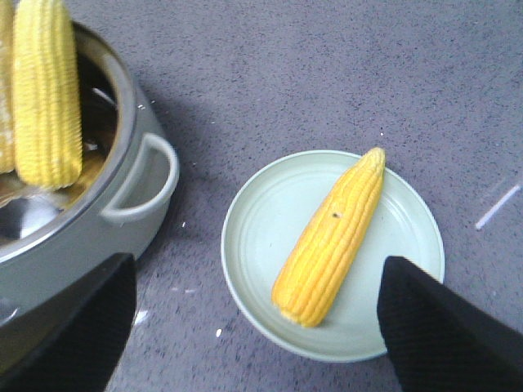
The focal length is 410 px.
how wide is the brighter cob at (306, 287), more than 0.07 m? No.
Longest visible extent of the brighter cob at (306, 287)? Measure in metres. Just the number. 0.175
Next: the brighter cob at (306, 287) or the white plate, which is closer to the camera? brighter cob
